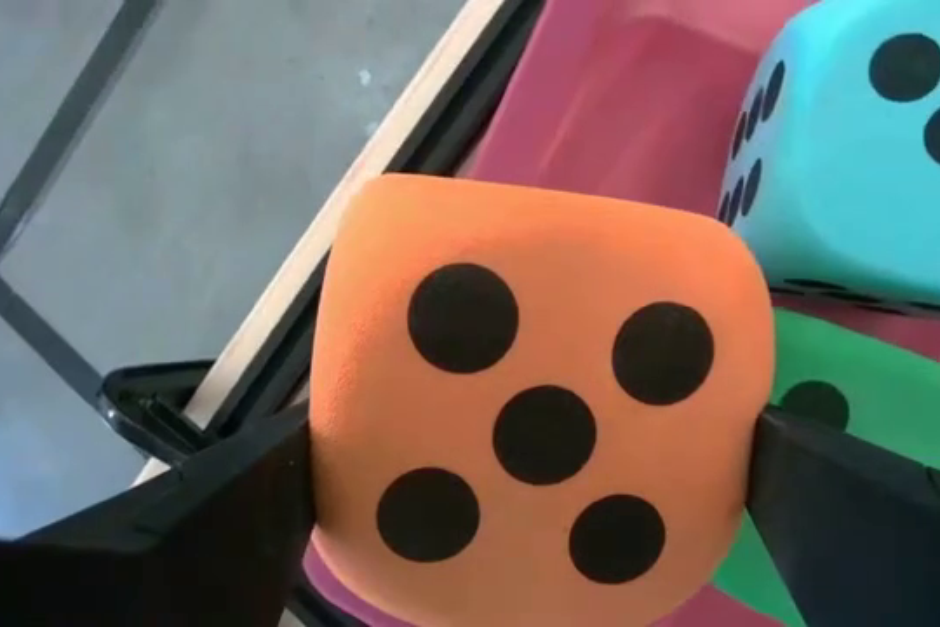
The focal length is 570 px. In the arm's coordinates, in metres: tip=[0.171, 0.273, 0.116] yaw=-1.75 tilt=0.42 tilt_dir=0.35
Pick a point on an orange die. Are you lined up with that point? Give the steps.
Orange die: at (538, 455)
Where the gripper would land: (533, 416)
Error right in the image: about 0.004 m
Error up in the image: about -0.003 m
Image right, in the arm's axes = (cos(yaw), sin(yaw)) = (cos(-1.75), sin(-1.75)) = (-0.178, -0.984)
Image up, in the arm's axes = (-sin(yaw), cos(yaw)) = (0.984, -0.178)
Move = error right * image right + error up * image up = 0.004 * (-0.178, -0.984) + (-0.003) * (0.984, -0.178) = (-0.004, -0.003) m
Goal = tip + move = (0.171, 0.273) + (-0.004, -0.003) = (0.167, 0.270) m
Length of the move = sqrt((-0.004)^2 + (-0.003)^2) = 0.005 m
Lined up (within 0.02 m)? 0.005 < 0.02, so yes
